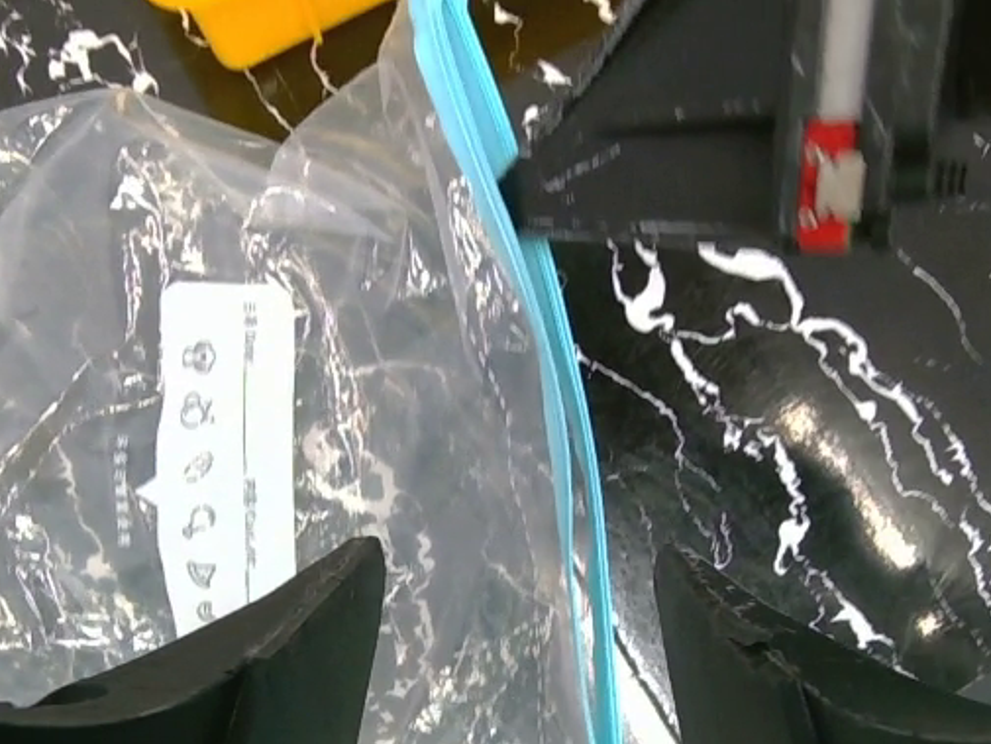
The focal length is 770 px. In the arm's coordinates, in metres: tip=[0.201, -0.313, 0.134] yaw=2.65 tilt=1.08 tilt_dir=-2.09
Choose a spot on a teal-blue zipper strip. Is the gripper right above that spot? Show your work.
Teal-blue zipper strip: pixel (454, 63)
Where the gripper would land: (502, 597)
Offset right in the picture ≈ -0.016 m
Offset up in the picture ≈ 0.113 m
Picture right, in the arm's axes = (cos(yaw), sin(yaw)) = (cos(2.65), sin(2.65)) = (-0.882, 0.472)
Picture up, in the arm's axes = (-sin(yaw), cos(yaw)) = (-0.472, -0.882)
Move = offset right · picture right + offset up · picture up = -0.016 · (-0.882, 0.472) + 0.113 · (-0.472, -0.882) = (-0.039, -0.107) m
Target = tip + move = (0.201, -0.313) + (-0.039, -0.107) = (0.162, -0.420) m
Length of the move = √((-0.039)² + (-0.107)²) = 0.114 m
Lined up (within 0.02 m)? 0.114 ≥ 0.02, so no
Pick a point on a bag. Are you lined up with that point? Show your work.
Bag: pixel (205, 354)
Where the gripper would land: (502, 597)
Offset right in the picture ≈ -0.111 m
Offset up in the picture ≈ 0.087 m
Picture right, in the arm's axes = (cos(yaw), sin(yaw)) = (cos(2.65), sin(2.65)) = (-0.882, 0.472)
Picture up, in the arm's axes = (-sin(yaw), cos(yaw)) = (-0.472, -0.882)
Move = offset right · picture right + offset up · picture up = -0.111 · (-0.882, 0.472) + 0.087 · (-0.472, -0.882) = (0.057, -0.129) m
Target = tip + move = (0.201, -0.313) + (0.057, -0.129) = (0.258, -0.442) m
Length of the move = √(0.057² + (-0.129)²) = 0.141 m
Lined up (within 0.02 m)? 0.141 ≥ 0.02, so no
